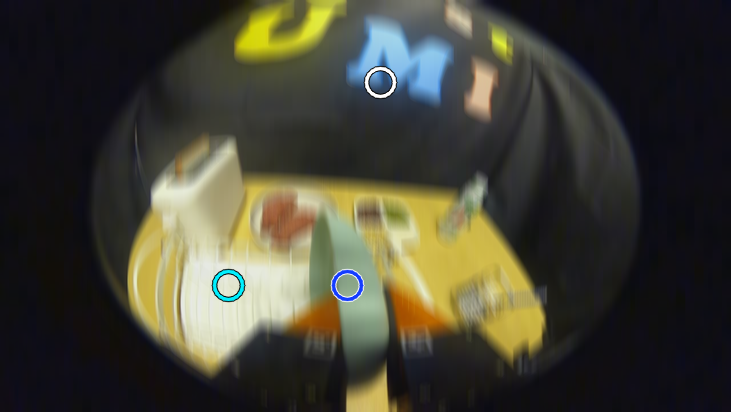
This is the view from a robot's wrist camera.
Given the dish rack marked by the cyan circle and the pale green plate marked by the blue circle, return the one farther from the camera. dish rack
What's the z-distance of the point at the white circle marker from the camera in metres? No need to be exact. 0.45
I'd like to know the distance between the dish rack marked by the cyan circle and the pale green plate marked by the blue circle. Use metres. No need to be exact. 0.28
